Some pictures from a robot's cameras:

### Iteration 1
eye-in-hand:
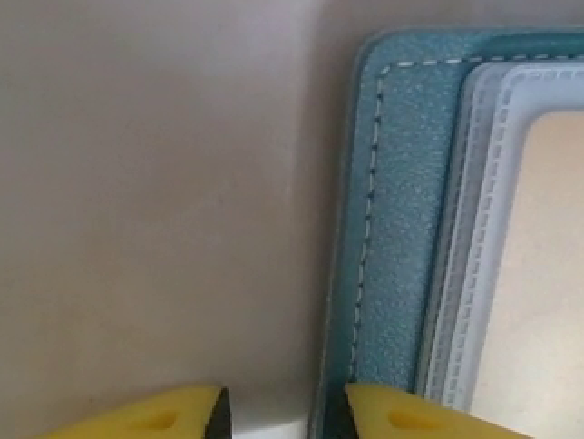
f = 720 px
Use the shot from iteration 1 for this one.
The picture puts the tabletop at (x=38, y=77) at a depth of 69 millimetres.
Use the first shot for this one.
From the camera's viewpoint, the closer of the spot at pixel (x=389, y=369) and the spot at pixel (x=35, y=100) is the spot at pixel (x=35, y=100).

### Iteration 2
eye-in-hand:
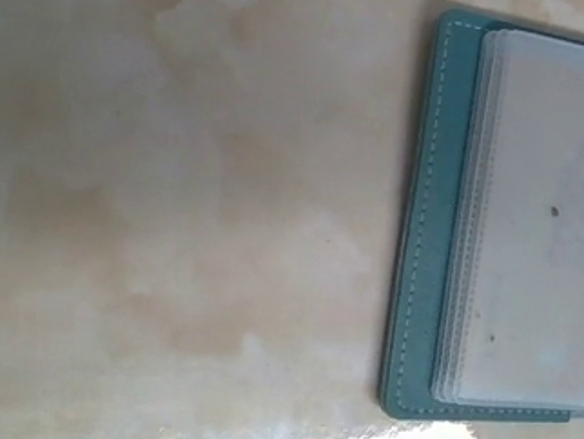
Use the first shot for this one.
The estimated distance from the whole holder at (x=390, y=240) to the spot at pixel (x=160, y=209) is 27 millimetres.
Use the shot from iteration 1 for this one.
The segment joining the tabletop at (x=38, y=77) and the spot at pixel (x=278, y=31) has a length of 25 millimetres.
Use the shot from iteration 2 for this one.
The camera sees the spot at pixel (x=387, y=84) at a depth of 179 millimetres.
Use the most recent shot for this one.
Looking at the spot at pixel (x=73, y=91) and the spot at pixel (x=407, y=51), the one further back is the spot at pixel (x=407, y=51).
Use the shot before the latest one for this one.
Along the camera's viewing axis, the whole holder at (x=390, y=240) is 86 millimetres out.
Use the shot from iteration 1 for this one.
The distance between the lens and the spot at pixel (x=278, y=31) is 76 millimetres.
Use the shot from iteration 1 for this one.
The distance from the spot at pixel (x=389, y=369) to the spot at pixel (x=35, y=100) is 55 millimetres.
